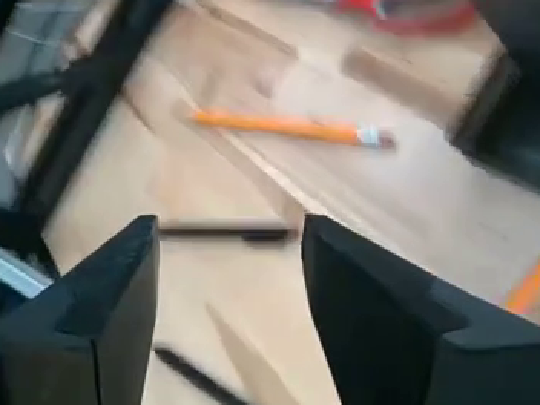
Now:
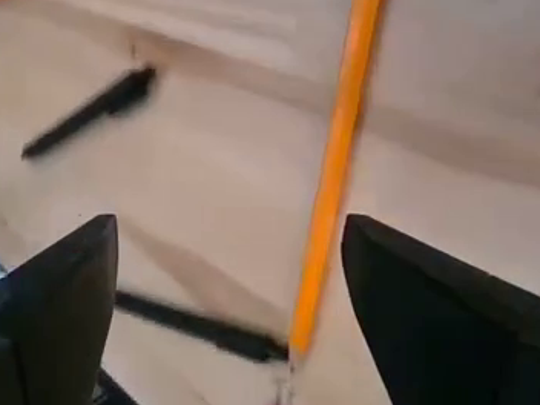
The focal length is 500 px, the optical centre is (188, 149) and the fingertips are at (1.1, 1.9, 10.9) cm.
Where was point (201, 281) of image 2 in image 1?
[256, 377]
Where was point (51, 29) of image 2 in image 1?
[227, 166]
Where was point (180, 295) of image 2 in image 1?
[235, 381]
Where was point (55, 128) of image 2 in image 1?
[195, 228]
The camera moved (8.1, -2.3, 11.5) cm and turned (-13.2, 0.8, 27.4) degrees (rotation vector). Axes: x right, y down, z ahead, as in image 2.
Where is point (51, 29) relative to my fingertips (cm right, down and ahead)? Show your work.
Match in image 1: (227, 166)
Lens distortion: small
Corrected for the turn = (227, 166) rotated by (13.2, -0.8, -27.4) degrees = (197, 35)
Shift in x = 197 - 51 = 146 px
Pixels from centre = 197 - 188 = 9 px
Depth = (focal length × move right - pixels from centre × move ahead) / shift = (500 × 8.1 - 9 × 11.5) / 146 = (4050 - 103.5) / 146 = 3946.5 / 146 = 27.0 cm
Right of the camera = (x - centre x) × depth / focal length = (51 - 188) × 27.0 / 500 = -7.4 cm
Down from the camera = (y - centre y) × depth / focal length = (29 - 149) × 27.0 / 500 = -6.5 cm
Offset = (right, down, depth) - fingertips = (-7.4, -6.5, 27.0) - (1.1, 1.9, 10.9) = (-8.5, -8.4, 16.1) cm
Between the fingers? no
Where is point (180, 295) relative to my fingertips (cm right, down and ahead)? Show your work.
Match in image 1: (235, 381)
Lens distortion: small
Corrected for the turn = (235, 381) rotated by (13.2, -0.8, -27.4) degrees = (294, 215)
Shift in x = 294 - 180 = 114 px
Pixels from centre = 294 - 188 = 106 px
Depth = (focal length × move right - pixels from centre × move ahead) / shift = (500 × 8.1 - 106 × 11.5) / 114 = (4050 - 1219) / 114 = 2831 / 114 = 24.8 cm
Right of the camera = (x - centre x) × depth / focal length = (180 - 188) × 24.8 / 500 = -0.4 cm
Down from the camera = (y - centre y) × depth / focal length = (295 - 149) × 24.8 / 500 = 7.2 cm
Offset = (right, down, depth) - fingertips = (-0.4, 7.2, 24.8) - (1.1, 1.9, 10.9) = (-1.5, 5.3, 13.9) cm
Between the fingers? no
